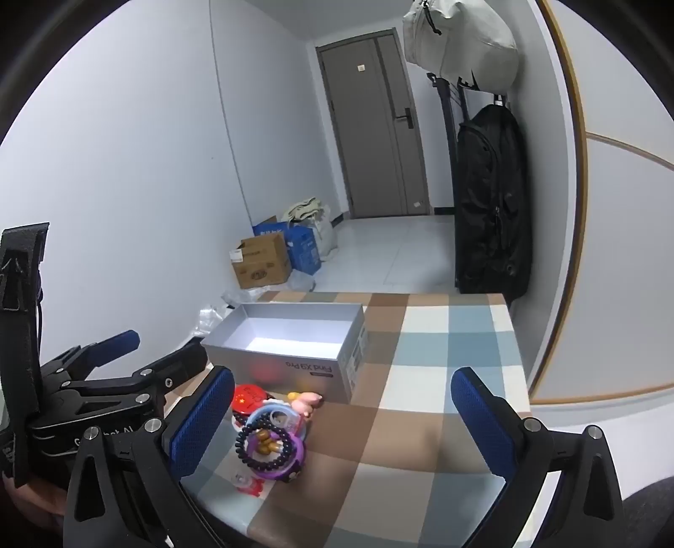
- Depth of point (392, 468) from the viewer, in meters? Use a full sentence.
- Along the camera's viewing axis, point (392, 468) is 0.17 m out.
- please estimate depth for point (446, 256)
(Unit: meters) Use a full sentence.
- Seen from the camera, point (446, 256) lies at a depth of 1.50 m.
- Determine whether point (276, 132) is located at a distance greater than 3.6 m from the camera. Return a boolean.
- False
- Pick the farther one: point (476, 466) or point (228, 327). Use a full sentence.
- Of point (476, 466) and point (228, 327), the more distant from the viewpoint is point (228, 327).
